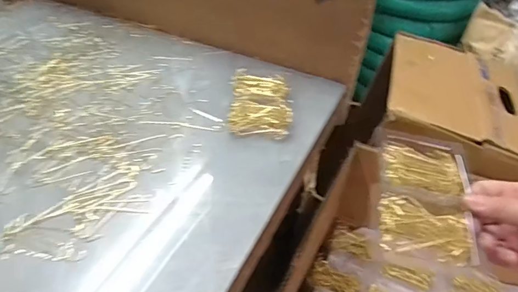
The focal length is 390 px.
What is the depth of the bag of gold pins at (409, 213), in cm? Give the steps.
Opposite edges: (424, 136), (425, 259)
Physical size ≈ 11.0 cm
Apparent size = √((425 − 424)² + (259 − 136)²) = 123 px
Distance from the camera = focal length × physical size / apparent size = 390 × 11.0 / 123 = 34.9 cm
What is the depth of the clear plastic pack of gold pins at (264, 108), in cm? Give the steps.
Opposite edges: (245, 68), (245, 135)
Physical size ≈ 8.3 cm
Apparent size = 135 − 68 = 67 px
Distance from the camera = focal length × physical size / apparent size = 390 × 8.3 / 67 = 48.3 cm
